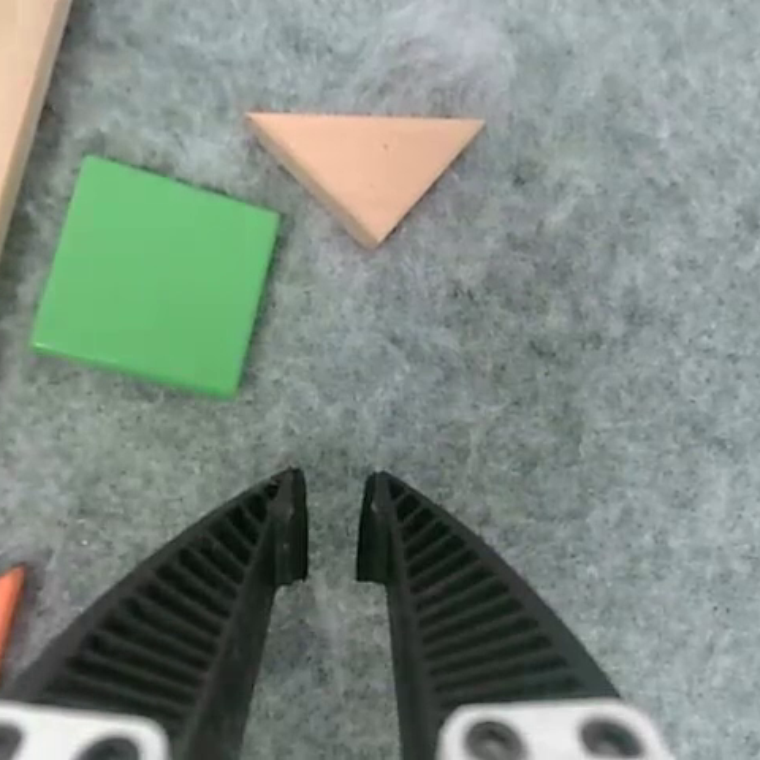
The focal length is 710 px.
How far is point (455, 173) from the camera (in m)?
0.145
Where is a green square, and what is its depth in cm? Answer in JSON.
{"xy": [162, 260], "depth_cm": 12.1}
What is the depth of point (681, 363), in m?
0.156
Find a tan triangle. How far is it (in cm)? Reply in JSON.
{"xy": [369, 167], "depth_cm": 13.3}
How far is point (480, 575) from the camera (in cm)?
10.0
